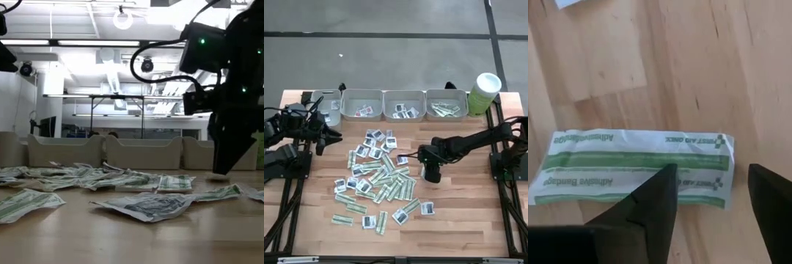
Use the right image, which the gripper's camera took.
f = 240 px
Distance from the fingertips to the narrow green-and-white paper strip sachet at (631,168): 39 mm.
